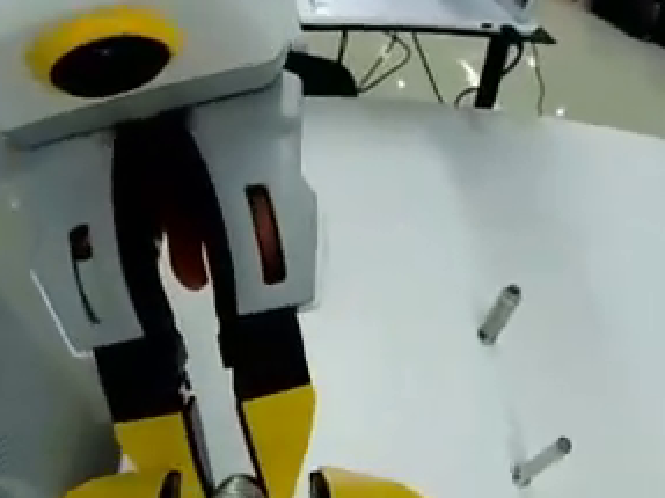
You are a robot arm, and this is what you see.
(1) How far is the spot at pixel 249,130 from me, looking through this camera? Reply in plain English.
Solution: 123 mm, roughly.
(2) From the camera, how far is the spot at pixel 293,478? Reply in plain English.
Solution: 132 mm or so.
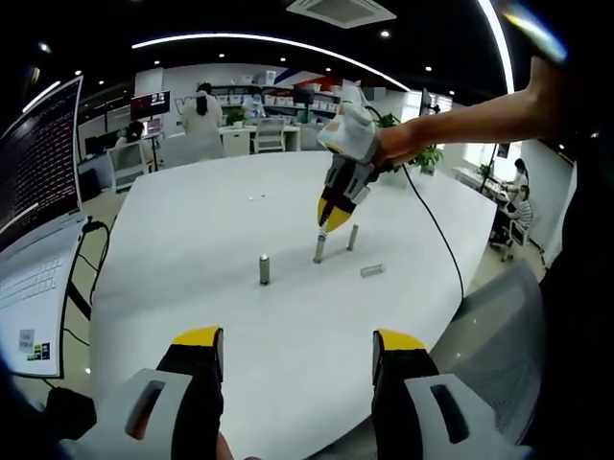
(3) How far is the spot at pixel 339,344 from me, looking through this camera? Reply in plain English.
Solution: 247 mm, roughly.
(4) From the camera, how far is the spot at pixel 245,232? Reply in plain English.
Solution: 443 mm or so.
